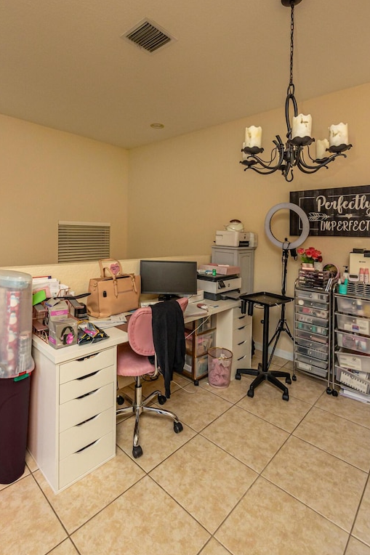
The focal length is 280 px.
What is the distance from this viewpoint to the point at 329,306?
2718 millimetres

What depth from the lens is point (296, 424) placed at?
229 cm

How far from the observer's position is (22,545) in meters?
1.37

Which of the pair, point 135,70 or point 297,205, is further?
point 297,205

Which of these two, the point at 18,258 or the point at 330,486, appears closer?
the point at 330,486

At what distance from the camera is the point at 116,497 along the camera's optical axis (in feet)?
5.35

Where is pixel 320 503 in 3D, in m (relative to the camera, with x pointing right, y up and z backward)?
(0.75, -1.24, -1.65)

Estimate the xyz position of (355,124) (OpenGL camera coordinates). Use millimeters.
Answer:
(1649, 1488, -2724)

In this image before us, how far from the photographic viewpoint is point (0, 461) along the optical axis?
5.44 feet

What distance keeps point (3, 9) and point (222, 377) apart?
129 inches

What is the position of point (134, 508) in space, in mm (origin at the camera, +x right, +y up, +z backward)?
(-273, -1234, -1575)

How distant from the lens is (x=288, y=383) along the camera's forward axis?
2895 mm

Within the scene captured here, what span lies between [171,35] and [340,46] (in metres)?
1.27

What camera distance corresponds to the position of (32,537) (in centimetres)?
141

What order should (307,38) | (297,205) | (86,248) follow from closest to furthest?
1. (307,38)
2. (297,205)
3. (86,248)

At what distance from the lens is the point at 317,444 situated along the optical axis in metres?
2.08

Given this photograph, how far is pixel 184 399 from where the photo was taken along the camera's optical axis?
257 cm

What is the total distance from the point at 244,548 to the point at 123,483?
28.2 inches

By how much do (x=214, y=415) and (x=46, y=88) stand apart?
136 inches

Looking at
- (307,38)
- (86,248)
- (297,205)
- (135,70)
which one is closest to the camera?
(307,38)

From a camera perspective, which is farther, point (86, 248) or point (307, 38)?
point (86, 248)

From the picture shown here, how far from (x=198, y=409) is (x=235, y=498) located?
2.68 ft

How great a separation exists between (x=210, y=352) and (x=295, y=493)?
1.32 m
